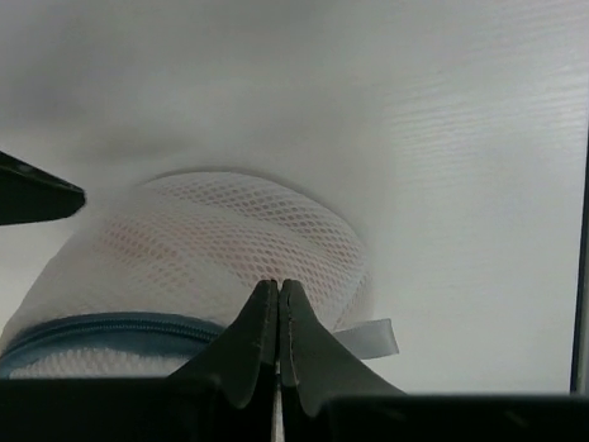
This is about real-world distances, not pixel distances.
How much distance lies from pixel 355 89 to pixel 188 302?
0.113 metres

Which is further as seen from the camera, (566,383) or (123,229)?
(566,383)

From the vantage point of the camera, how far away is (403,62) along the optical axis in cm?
20.4

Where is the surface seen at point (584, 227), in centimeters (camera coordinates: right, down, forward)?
(13.9, 0.3, 24.0)

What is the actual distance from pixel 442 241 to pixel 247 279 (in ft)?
0.362

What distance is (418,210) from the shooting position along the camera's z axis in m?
0.249

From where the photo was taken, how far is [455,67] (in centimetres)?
20.2

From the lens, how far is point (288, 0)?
0.195m

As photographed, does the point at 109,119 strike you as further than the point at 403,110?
Yes

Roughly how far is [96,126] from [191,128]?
0.167ft

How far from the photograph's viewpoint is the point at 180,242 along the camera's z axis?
0.216 meters

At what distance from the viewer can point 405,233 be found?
0.260m

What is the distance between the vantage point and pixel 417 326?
0.998ft

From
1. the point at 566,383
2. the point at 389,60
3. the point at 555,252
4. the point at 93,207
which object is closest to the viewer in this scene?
the point at 389,60

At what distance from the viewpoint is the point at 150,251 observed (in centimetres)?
21.2

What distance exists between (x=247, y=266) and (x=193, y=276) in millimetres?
24

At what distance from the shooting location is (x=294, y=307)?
116 mm

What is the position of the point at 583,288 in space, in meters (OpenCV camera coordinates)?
(0.152, 0.036, 0.264)

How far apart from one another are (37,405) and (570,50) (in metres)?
0.215

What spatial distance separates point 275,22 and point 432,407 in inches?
7.60

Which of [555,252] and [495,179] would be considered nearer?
[495,179]

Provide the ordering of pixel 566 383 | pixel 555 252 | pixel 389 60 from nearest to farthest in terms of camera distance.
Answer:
pixel 389 60
pixel 555 252
pixel 566 383

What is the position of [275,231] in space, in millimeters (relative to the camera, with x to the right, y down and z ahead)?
(-9, 5, 233)
